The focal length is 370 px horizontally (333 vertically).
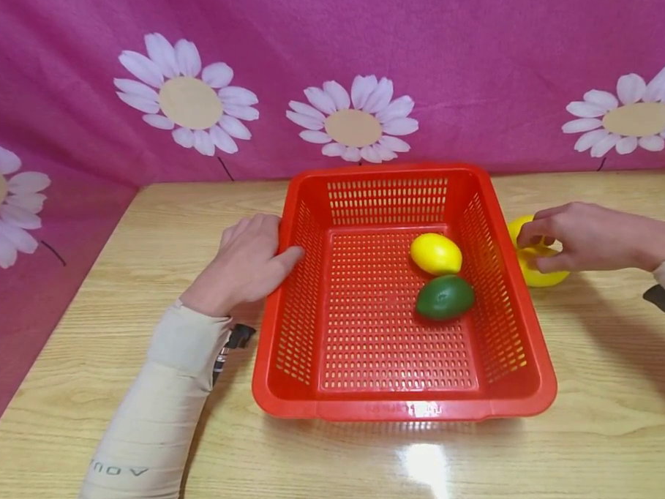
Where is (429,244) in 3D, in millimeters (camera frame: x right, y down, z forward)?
(128, -8, 474)

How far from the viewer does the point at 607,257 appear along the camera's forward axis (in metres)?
0.335

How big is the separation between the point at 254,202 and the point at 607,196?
58.0cm

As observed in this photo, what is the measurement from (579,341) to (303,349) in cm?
32.8

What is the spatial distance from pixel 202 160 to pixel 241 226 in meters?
0.244

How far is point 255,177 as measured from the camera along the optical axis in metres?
0.666

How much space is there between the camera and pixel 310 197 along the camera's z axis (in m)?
0.501

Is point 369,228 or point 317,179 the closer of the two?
point 317,179

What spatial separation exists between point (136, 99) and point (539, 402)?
0.599 metres

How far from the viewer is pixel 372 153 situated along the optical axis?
56.9 cm

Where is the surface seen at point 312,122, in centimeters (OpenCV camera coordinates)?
(-2.8, -19.8, 51.9)

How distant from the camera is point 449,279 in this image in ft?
1.432

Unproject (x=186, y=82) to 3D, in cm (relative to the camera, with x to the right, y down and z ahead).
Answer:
(-19.1, -24.3, 49.5)

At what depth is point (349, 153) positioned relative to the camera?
576mm

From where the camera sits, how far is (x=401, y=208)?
21.99 inches

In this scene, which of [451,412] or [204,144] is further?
[204,144]

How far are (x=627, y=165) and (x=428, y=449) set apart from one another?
0.576 m

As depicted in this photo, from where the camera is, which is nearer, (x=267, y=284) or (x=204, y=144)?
(x=267, y=284)

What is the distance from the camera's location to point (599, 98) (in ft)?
1.518

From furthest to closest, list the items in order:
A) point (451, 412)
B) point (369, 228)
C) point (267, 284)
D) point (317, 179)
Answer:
point (369, 228)
point (317, 179)
point (267, 284)
point (451, 412)

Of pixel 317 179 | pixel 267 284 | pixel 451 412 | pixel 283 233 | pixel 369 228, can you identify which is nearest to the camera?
pixel 451 412

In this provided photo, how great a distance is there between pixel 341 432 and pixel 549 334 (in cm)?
27.7

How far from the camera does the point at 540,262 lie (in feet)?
1.310
